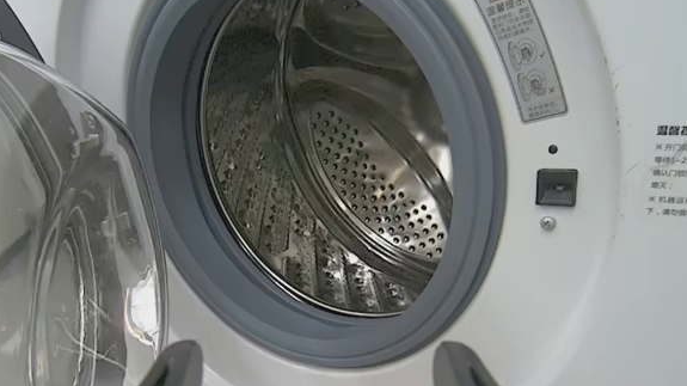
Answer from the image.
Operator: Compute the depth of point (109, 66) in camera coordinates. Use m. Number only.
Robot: 0.512
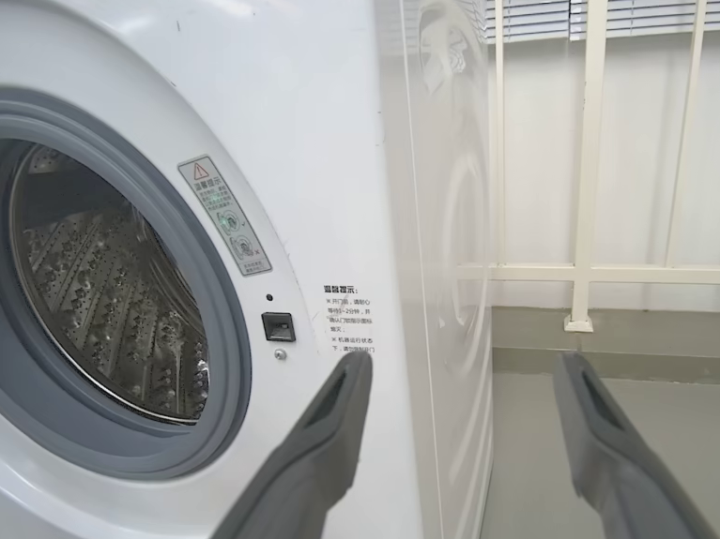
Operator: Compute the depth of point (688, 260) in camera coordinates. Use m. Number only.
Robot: 1.006
